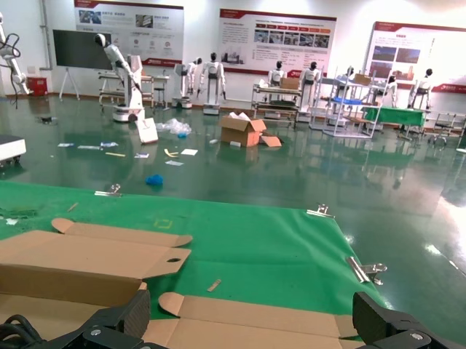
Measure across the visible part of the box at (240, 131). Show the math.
Actual size ~ 60.6 cm
Opposite edges: (221, 130), (259, 133)
Size in the image = sqrt((259 - 221)**2 + (133 - 130)**2) = 38 px
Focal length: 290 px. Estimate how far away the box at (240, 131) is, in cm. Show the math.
Depth = focal length * actual size / size in the image = 290 * 60.6 / 38 = 462.5 cm
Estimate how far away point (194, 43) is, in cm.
644.0
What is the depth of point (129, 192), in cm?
252.4
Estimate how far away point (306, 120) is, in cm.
632.0
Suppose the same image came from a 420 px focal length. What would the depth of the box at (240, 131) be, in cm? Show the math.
Depth = focal length * actual size / size in the image = 420 * 60.6 / 38 = 669.8 cm
